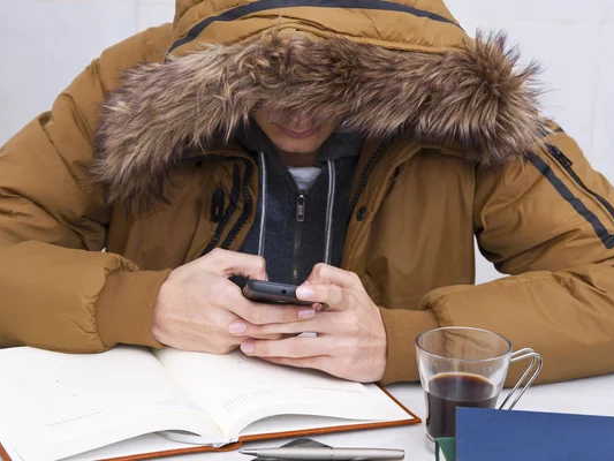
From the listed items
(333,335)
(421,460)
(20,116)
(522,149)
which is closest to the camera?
(421,460)

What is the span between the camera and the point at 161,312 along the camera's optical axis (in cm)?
110

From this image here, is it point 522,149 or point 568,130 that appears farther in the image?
point 568,130

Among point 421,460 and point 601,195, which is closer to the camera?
point 421,460

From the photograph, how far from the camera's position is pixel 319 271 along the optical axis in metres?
1.10

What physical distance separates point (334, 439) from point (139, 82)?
66cm

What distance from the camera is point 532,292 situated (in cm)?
115

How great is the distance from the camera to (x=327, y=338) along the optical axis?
41.0 inches

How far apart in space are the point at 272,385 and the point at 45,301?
35 centimetres

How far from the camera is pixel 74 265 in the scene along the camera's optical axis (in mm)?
1146

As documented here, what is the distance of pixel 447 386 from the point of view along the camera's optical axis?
0.87 meters

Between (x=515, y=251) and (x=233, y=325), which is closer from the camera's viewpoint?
(x=233, y=325)

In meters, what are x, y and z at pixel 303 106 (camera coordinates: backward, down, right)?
(-1.18, -0.18, 0.00)

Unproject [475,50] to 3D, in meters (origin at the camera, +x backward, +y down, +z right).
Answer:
(-1.20, -0.27, 0.25)

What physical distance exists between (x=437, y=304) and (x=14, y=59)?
1.68 meters

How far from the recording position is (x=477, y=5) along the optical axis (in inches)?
92.4

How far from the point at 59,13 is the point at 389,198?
1.34 metres

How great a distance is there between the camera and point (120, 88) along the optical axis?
1319 mm

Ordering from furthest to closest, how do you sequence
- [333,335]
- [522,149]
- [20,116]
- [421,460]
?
1. [20,116]
2. [522,149]
3. [333,335]
4. [421,460]

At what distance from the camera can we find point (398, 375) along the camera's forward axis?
3.45 feet

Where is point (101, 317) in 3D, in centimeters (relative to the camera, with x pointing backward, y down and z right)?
(-109, 12, -27)

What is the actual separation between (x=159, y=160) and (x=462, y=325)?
0.54m

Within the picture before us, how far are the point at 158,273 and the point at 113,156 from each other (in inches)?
9.6
